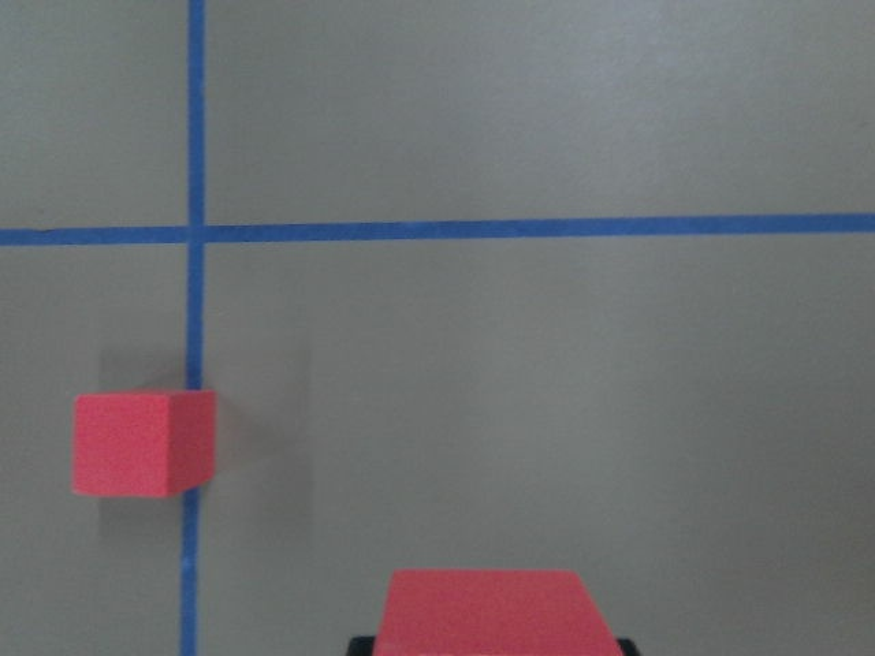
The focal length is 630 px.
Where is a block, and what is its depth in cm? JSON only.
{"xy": [144, 443], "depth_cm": 30.9}
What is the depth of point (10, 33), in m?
0.38
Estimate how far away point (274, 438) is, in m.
0.35
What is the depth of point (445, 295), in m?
0.34
